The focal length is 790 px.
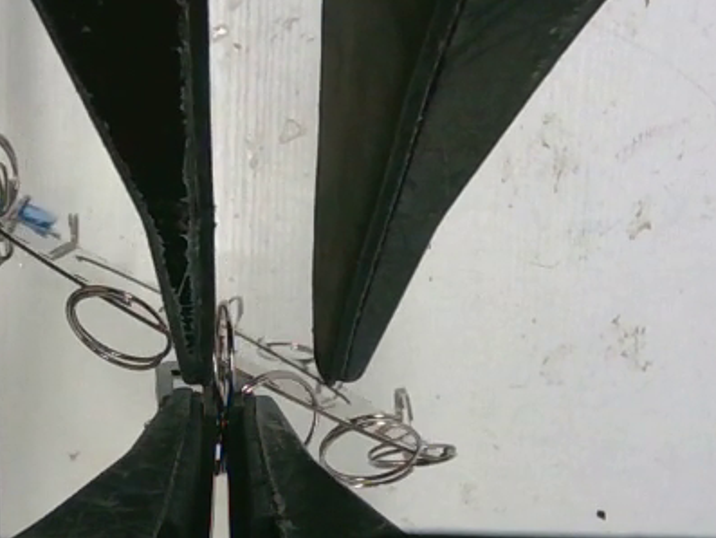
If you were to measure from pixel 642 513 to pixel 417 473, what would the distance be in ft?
0.491

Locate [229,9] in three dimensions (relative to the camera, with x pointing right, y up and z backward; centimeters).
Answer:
(-6.3, 12.6, -38.2)

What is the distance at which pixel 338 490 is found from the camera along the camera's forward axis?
93 mm

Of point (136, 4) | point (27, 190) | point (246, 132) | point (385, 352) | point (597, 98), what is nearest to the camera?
point (136, 4)

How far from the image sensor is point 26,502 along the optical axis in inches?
14.40

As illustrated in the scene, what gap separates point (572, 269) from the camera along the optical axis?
459 mm

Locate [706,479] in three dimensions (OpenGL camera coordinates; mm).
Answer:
(207, -128, -503)

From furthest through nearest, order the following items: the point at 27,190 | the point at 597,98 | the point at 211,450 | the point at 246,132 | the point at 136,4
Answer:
1. the point at 597,98
2. the point at 246,132
3. the point at 27,190
4. the point at 211,450
5. the point at 136,4

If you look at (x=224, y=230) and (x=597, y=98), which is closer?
(x=224, y=230)

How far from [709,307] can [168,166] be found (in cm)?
46.3

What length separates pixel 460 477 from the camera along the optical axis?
0.446 m

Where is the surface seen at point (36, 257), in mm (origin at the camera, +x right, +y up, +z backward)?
(-154, 6, -359)

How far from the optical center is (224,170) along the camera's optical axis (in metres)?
0.387

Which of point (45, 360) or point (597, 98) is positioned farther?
point (597, 98)

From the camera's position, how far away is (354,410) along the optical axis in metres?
0.421

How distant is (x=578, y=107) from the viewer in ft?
1.484

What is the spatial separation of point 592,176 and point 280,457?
38.9 centimetres

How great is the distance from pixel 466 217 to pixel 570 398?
4.84 inches

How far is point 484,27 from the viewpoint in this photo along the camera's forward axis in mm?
84

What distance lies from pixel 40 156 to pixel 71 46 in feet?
1.013

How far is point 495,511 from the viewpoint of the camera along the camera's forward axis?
455mm

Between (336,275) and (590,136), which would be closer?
(336,275)

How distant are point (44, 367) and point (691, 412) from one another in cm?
37.4
